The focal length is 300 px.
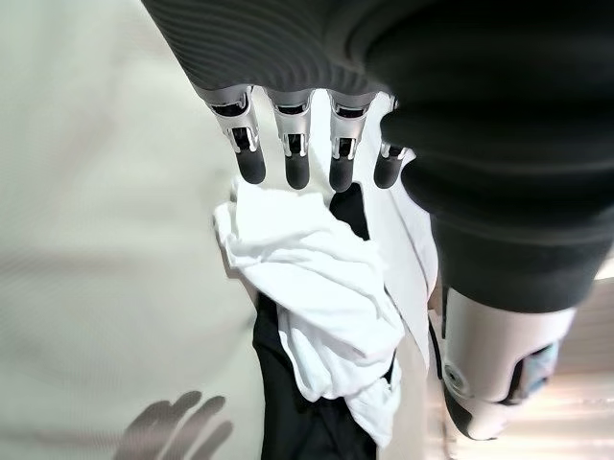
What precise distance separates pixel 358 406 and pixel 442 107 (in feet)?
1.529

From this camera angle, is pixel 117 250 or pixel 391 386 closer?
pixel 117 250

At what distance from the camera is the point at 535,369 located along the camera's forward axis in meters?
0.070

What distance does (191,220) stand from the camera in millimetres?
291

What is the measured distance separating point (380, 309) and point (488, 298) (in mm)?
380

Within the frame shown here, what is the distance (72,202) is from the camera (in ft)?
0.754

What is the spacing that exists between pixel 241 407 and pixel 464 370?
0.966 feet

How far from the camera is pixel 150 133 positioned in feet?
0.898

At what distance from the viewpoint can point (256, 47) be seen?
70 millimetres

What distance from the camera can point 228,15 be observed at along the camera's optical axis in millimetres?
63

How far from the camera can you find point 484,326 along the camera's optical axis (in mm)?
67

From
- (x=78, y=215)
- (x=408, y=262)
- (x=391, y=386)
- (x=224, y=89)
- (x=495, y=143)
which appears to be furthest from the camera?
(x=408, y=262)

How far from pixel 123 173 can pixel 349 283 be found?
29.2 centimetres

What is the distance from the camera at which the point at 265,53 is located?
71 millimetres

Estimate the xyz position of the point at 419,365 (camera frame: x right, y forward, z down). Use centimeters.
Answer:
(25.2, 72.1, 28.6)

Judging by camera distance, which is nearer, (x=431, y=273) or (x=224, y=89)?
(x=224, y=89)

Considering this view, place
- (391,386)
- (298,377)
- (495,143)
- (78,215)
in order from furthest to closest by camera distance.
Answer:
(391,386) > (298,377) > (78,215) > (495,143)

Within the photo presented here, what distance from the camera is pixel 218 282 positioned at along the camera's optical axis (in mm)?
306

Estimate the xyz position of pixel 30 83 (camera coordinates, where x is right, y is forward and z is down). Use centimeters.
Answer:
(-21.1, 21.8, -12.1)

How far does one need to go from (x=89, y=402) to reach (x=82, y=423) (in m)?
0.019

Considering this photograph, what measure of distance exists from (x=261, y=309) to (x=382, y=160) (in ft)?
0.809

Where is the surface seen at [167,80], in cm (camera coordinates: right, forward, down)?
(-14.7, 29.9, -16.5)
